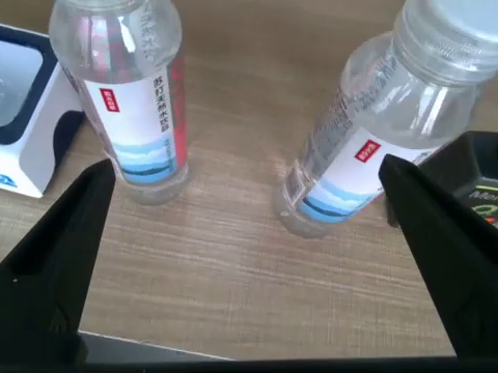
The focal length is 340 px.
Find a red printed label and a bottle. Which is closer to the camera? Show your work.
Red printed label: at (370, 146), depth: about 14.5 cm
Bottle: at (417, 72), depth: about 11.7 cm
Depths: 11.7 < 14.5
Closer: bottle
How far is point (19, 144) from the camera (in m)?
0.232
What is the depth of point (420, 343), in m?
0.252
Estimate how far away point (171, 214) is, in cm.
27.7
